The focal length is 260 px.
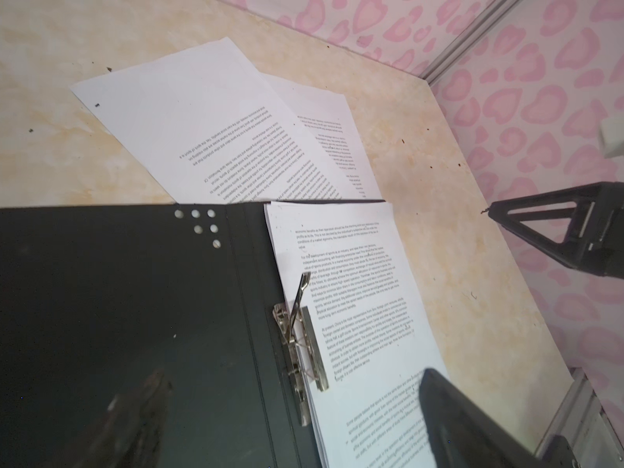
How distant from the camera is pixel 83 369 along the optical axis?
16.3 cm

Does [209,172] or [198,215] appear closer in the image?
[198,215]

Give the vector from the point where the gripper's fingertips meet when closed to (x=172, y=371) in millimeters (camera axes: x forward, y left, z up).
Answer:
(97, 97, -47)

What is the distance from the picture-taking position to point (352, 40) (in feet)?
1.850

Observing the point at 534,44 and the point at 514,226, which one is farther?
the point at 534,44

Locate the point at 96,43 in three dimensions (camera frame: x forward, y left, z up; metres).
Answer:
(0.248, 0.218, 0.180)

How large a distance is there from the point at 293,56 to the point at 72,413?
0.479 metres

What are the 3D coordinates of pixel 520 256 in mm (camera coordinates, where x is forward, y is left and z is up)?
(653, -484, -50)

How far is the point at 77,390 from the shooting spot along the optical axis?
15.8 cm

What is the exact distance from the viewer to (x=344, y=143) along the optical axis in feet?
1.369

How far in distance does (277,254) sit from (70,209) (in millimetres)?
172

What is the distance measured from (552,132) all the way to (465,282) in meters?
0.393

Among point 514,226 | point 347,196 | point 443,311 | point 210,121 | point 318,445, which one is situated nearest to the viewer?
point 318,445

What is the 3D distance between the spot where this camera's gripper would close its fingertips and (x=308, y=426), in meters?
0.178

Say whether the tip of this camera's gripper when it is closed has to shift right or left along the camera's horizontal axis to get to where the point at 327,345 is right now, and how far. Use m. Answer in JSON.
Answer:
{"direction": "right", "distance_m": 0.023}

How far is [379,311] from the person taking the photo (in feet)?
1.066

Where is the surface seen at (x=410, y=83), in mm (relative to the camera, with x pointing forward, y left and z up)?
(649, -233, 339)

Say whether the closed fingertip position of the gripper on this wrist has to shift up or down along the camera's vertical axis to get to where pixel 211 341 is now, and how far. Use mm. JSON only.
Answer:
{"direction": "down", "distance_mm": 33}

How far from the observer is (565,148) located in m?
0.582

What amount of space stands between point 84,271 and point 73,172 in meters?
0.080

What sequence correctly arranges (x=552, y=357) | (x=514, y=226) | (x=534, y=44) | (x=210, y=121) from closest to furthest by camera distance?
1. (x=514, y=226)
2. (x=210, y=121)
3. (x=552, y=357)
4. (x=534, y=44)

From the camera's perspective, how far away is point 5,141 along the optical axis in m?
0.181

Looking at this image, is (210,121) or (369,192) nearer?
(210,121)

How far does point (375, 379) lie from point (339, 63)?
49.3 centimetres

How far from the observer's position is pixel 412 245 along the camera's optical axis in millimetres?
420

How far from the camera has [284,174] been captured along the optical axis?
1.064 feet

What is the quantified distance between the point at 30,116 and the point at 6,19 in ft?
0.321
